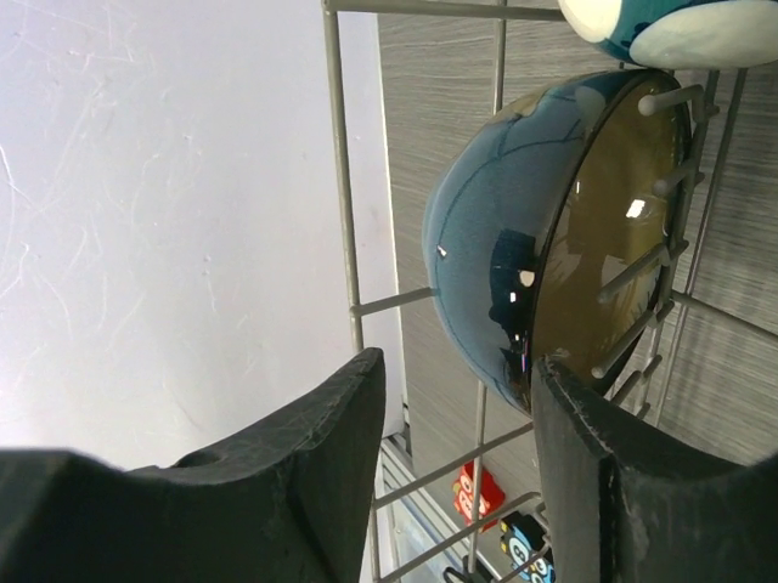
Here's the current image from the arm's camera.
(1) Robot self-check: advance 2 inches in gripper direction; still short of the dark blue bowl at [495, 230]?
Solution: No.
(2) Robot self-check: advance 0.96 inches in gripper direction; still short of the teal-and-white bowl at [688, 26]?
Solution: Yes.
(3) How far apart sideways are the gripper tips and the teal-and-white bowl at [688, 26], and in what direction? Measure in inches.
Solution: Right: 2.1 inches.
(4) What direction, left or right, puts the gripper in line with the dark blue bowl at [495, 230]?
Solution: Right.
